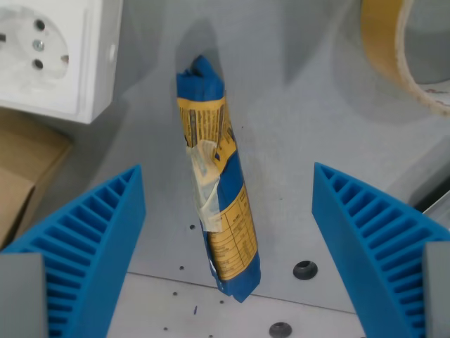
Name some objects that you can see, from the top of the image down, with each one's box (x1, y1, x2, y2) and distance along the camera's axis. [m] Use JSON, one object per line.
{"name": "white power socket", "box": [0, 0, 123, 123], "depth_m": 0.202}
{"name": "yellow tape roll", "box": [361, 0, 450, 115], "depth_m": 0.203}
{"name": "blue and yellow wrapper", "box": [176, 56, 261, 302], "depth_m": 0.242}
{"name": "brown cardboard box", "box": [0, 108, 71, 249], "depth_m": 0.225}

